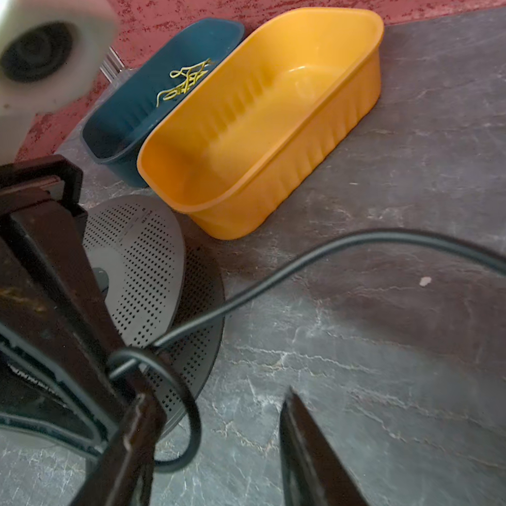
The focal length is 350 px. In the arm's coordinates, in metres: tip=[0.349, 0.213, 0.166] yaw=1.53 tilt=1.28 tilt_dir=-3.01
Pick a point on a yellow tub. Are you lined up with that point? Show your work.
Yellow tub: pixel (277, 105)
Going straight down, the gripper lands at: (341, 496)
Gap right in the image ≈ 0.020 m (as if seen from straight overhead; perspective puts the point's pixel left of the landing spot)
Gap up in the image ≈ 0.343 m
Image right, in the arm's axes = (cos(yaw), sin(yaw)) = (cos(1.53), sin(1.53)) = (0.041, 0.999)
Image up, in the arm's axes = (-sin(yaw), cos(yaw)) = (-0.999, 0.041)
Move = gap right * image right + gap up * image up = 0.020 * (0.041, 0.999) + 0.343 * (-0.999, 0.041) = (-0.342, 0.034) m
Target = tip + move = (0.349, 0.213) + (-0.342, 0.034) = (0.007, 0.247) m
Length of the move = sqrt((-0.342)^2 + 0.034^2) = 0.344 m
Lined up (within 0.02 m)? 0.344 >= 0.02, so no
